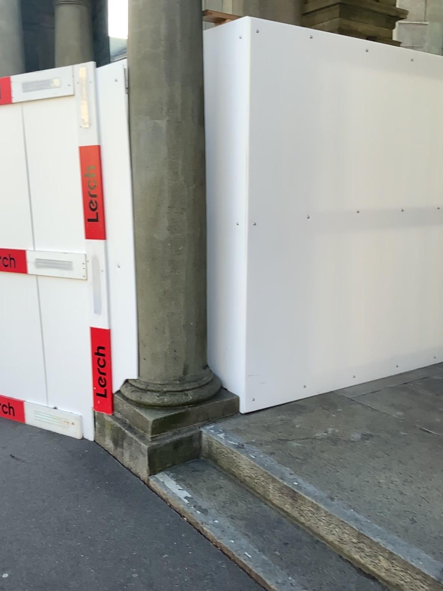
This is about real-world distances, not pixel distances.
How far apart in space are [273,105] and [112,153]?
2.92 ft

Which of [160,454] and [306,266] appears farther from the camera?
[306,266]

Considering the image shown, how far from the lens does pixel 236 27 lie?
9.99 ft

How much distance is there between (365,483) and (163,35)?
229 cm

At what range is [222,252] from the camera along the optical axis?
3387 millimetres

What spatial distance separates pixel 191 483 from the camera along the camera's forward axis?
2.96 m

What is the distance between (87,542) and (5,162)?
227 cm

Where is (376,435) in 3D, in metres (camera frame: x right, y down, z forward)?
(0.80, 0.72, 3.07)

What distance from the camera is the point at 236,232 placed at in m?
3.20

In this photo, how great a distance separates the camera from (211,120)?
3327 millimetres

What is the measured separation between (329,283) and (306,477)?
1.26m

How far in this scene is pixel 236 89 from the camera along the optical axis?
3081 millimetres

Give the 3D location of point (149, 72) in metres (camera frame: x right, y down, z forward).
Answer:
(-0.36, -1.11, 2.96)

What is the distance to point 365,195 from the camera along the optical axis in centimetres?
362

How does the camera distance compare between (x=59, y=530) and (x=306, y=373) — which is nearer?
(x=59, y=530)

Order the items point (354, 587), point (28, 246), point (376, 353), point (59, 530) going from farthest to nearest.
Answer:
point (376, 353)
point (28, 246)
point (59, 530)
point (354, 587)

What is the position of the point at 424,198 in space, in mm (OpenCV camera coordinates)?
(1365, -648, 3969)

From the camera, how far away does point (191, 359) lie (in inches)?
130

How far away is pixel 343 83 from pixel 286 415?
6.26ft

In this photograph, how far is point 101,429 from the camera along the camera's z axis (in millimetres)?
3496

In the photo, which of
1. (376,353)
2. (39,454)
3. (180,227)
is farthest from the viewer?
(376,353)

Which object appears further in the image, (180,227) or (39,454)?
(39,454)

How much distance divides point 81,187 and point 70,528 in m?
1.73
